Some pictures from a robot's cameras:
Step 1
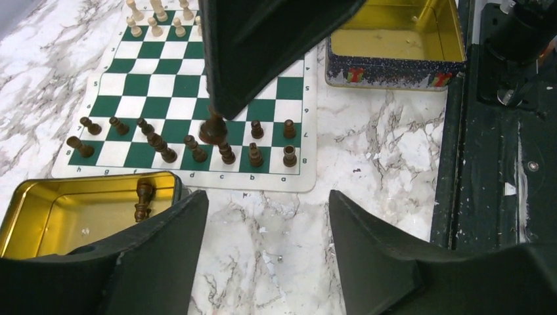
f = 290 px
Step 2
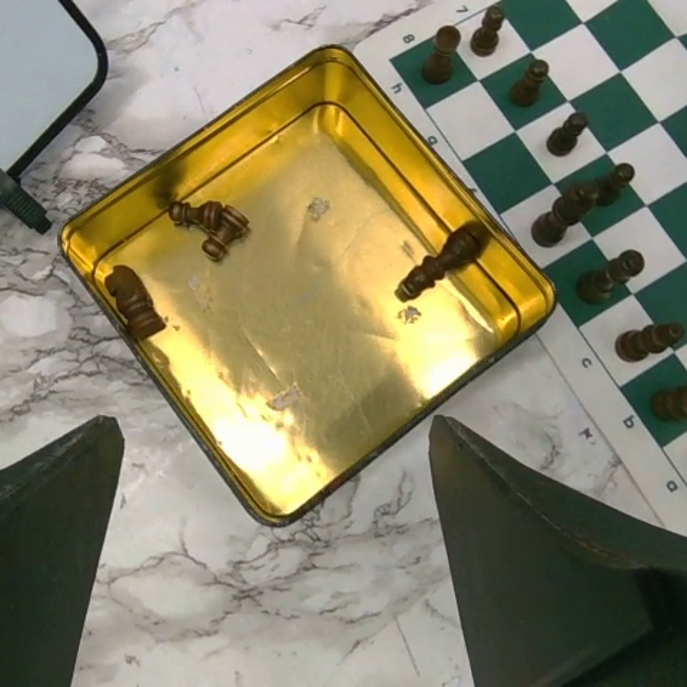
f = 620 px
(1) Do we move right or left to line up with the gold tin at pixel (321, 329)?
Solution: right
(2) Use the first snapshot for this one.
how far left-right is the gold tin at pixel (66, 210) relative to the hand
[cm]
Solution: left 24.8 centimetres
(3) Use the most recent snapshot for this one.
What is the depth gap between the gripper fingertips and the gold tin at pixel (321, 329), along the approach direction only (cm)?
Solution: about 13.8 centimetres
